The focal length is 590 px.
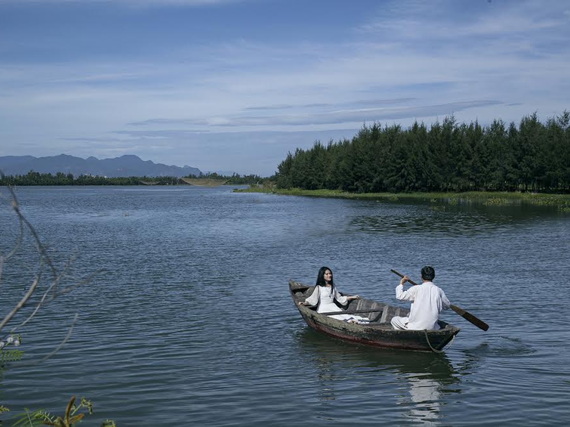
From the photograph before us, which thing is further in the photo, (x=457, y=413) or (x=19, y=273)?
(x=19, y=273)

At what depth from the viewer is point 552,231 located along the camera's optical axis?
41.6 meters

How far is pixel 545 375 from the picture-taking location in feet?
41.6

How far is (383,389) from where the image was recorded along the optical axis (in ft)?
39.4

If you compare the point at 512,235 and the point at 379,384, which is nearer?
the point at 379,384

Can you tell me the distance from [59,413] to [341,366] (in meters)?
6.14

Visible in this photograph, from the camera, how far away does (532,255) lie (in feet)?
101

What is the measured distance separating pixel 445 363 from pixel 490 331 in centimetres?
310

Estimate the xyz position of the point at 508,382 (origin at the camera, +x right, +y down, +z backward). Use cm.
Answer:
(462, 349, -1235)

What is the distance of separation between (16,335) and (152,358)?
410 centimetres

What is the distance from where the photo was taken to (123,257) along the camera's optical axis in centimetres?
3019

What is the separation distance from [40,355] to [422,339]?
8.94m

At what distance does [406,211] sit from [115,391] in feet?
183

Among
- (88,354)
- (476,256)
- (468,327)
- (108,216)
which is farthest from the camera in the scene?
(108,216)

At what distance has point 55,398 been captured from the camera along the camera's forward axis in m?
11.3

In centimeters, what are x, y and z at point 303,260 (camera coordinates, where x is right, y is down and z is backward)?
(95, 242, -3014)

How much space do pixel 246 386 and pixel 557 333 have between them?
881 centimetres

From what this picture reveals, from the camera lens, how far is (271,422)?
10.4m

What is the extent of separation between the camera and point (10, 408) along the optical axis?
431 inches

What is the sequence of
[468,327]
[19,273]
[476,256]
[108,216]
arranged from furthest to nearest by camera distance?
[108,216], [476,256], [19,273], [468,327]

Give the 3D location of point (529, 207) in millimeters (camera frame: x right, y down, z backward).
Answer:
(27688, -693, -67810)

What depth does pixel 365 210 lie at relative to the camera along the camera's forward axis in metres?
67.3

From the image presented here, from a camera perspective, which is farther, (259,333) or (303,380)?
(259,333)
